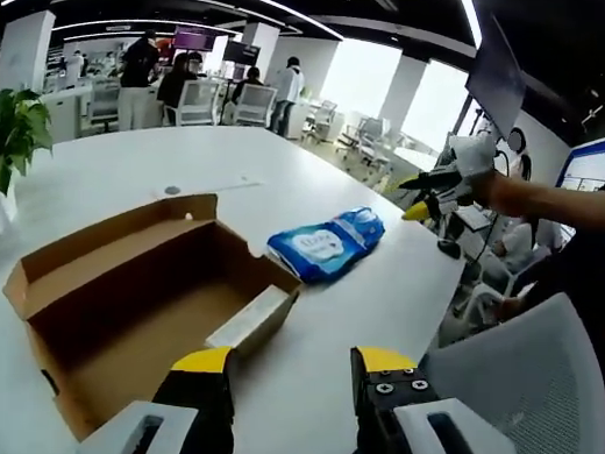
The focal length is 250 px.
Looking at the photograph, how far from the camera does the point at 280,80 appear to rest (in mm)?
3319

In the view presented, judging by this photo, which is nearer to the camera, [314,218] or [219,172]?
[314,218]

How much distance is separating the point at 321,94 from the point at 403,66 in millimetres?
2067

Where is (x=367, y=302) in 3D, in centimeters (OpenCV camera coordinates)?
(11.6, 13.2, 41.2)

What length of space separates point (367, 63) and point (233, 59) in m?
3.061

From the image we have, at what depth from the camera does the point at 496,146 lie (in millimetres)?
274

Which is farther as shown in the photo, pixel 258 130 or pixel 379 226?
pixel 258 130

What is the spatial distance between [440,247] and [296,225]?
0.478m

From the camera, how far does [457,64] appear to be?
3300 millimetres

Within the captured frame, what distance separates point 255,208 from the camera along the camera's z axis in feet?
1.825

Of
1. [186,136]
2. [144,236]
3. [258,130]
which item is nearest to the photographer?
[144,236]

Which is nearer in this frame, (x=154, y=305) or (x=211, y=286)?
(x=154, y=305)

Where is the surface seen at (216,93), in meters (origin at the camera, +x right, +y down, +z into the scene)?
(-0.976, -1.563, 2.436)

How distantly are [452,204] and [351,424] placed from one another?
35.0 centimetres

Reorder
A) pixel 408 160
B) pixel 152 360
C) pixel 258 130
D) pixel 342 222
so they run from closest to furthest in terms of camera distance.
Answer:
1. pixel 152 360
2. pixel 342 222
3. pixel 258 130
4. pixel 408 160

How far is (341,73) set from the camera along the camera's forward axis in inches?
192.12

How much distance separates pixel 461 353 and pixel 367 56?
590.6 cm

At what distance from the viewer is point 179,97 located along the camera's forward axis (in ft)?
6.882

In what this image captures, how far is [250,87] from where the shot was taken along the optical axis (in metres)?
2.741

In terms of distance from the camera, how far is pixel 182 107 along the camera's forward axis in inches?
85.36

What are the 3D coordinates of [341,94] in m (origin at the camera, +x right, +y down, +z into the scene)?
(0.898, -3.022, 4.996)

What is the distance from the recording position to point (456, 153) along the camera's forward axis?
0.320 m

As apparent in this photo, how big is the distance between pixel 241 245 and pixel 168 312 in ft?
0.447
